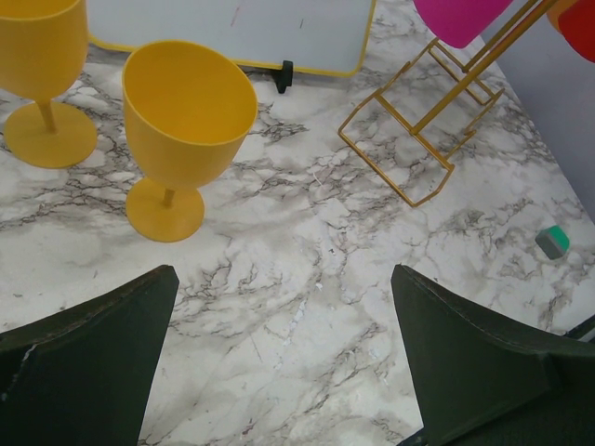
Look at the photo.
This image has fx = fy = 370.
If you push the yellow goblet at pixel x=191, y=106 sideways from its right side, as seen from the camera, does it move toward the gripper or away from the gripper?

Away from the gripper

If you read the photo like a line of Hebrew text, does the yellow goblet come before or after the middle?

After

